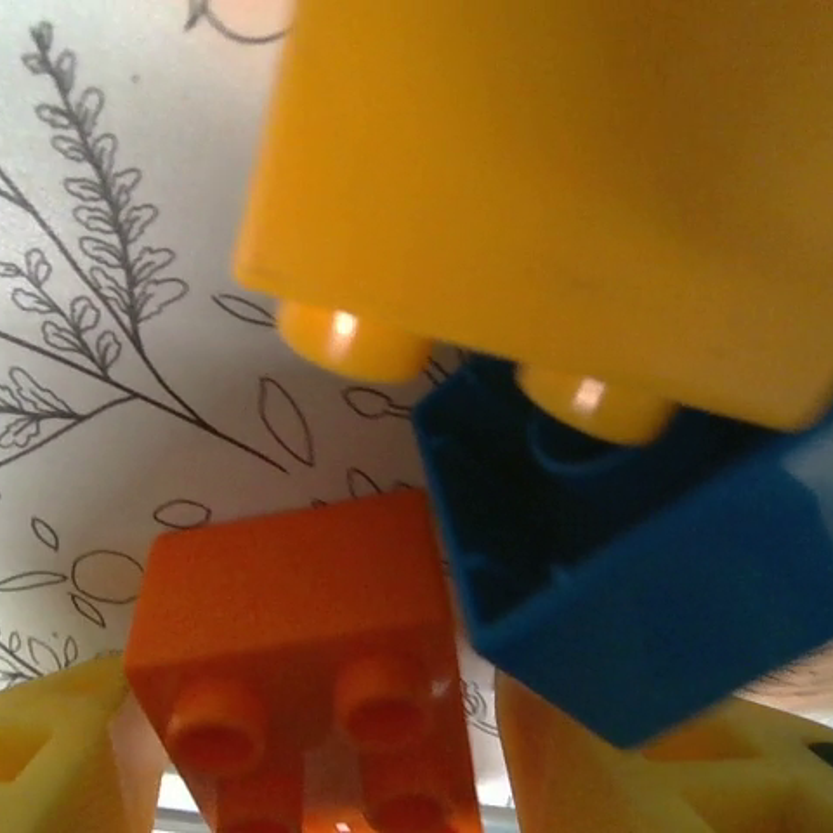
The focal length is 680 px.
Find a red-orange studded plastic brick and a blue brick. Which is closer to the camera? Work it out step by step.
Red-orange studded plastic brick: pixel (292, 672), depth ~ 6.4 cm
Blue brick: pixel (636, 580), depth ~ 4.4 cm
Compare the depths: 4.4 < 6.4
Closer: blue brick
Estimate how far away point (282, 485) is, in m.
0.07
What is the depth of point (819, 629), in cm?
4.6
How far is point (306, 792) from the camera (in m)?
0.07
